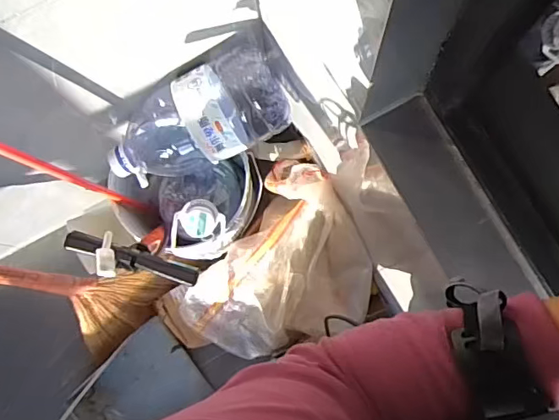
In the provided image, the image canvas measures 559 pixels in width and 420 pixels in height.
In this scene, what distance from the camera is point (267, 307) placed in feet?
3.889

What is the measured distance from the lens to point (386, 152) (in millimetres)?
670

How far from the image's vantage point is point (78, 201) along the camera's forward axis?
1345mm

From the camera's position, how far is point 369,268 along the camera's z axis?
1.170 meters

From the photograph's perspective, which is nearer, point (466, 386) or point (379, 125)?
point (466, 386)

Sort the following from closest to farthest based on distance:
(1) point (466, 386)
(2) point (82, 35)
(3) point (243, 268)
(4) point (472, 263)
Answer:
(1) point (466, 386) < (4) point (472, 263) < (2) point (82, 35) < (3) point (243, 268)

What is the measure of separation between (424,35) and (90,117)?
0.699 metres

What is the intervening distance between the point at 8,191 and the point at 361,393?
97.1 cm

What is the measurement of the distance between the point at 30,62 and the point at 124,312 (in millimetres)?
696

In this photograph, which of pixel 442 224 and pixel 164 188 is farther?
pixel 164 188

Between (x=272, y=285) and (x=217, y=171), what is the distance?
0.308 m

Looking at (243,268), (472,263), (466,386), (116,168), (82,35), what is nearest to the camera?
(466,386)

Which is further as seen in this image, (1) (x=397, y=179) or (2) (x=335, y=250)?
(2) (x=335, y=250)

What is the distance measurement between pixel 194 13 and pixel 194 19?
10 mm

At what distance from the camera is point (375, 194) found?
115.3cm

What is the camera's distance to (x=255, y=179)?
115.1 cm

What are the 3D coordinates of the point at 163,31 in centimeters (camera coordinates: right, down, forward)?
(-19.7, -30.3, 86.0)

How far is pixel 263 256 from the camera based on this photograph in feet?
3.702

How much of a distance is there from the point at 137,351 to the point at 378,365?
1.129 m

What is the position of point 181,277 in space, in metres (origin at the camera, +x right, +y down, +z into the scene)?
(-0.151, 0.104, 0.778)

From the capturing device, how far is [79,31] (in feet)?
2.514

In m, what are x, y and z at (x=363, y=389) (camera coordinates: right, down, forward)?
(0.049, 0.104, 0.290)

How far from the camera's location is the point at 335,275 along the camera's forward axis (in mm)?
1220
